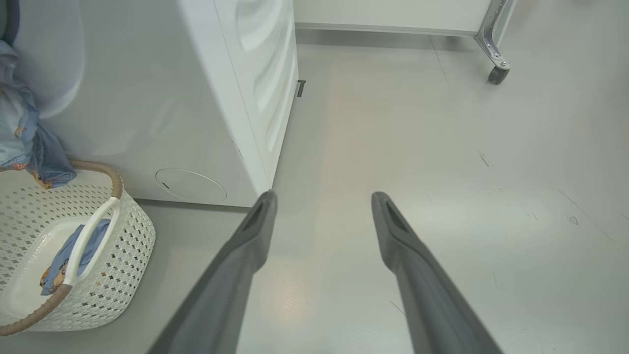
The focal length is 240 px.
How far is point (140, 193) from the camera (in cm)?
44.0
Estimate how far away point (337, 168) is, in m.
0.551
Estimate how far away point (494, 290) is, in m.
0.390
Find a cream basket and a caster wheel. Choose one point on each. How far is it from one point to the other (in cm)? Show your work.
Cream basket: at (79, 299), depth ≈ 28.4 cm
Caster wheel: at (499, 73), depth ≈ 69.9 cm
Difference across the image ≈ 98.7 cm
Depth difference = 69.9 - 28.4 = 41.5 cm
Distance = √(difference across the image² + depth difference²) = √(98.7² + 41.5²) = 107.1 cm
